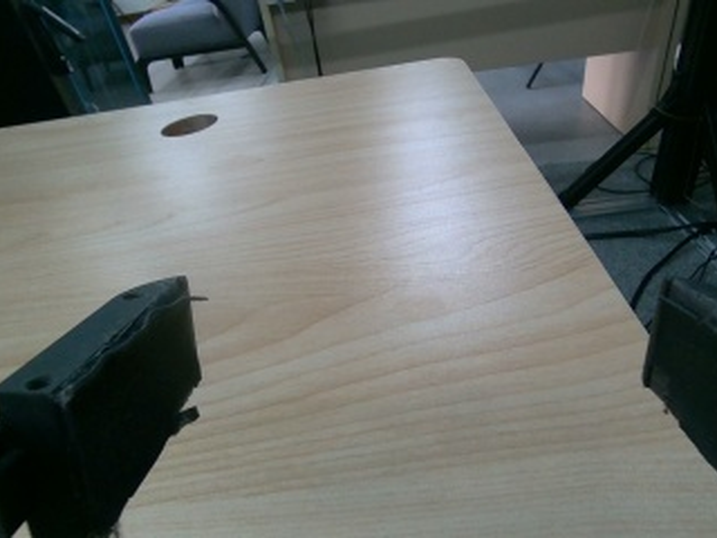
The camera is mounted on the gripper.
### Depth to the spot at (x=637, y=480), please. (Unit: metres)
Looks like 0.127 metres.

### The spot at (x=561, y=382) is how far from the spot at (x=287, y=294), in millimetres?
I get 118 millimetres.

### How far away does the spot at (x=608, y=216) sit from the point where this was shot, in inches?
About 51.1 inches.

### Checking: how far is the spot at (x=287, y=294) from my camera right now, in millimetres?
217 millimetres, roughly.

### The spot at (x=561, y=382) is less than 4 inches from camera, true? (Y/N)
N

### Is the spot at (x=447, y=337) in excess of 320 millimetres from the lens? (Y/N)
N

